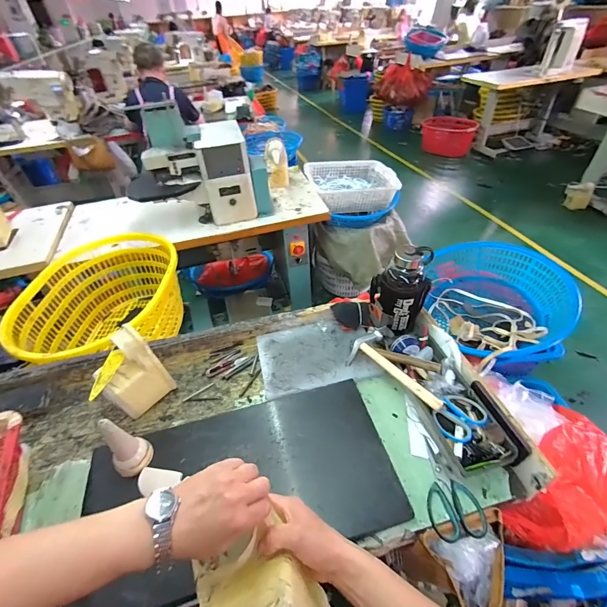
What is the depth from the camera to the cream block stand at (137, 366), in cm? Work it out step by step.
Edge pixels: (111, 336), (161, 399)
Real size across the view ≈ 18.7 cm
Size in the image = sqrt((161 - 111)^2 + (399 - 336)^2) = 80 px
Focal length ≈ 330 px
Distance = focal length * real size / size in the image = 330 * 18.7 / 80 = 77.1 cm
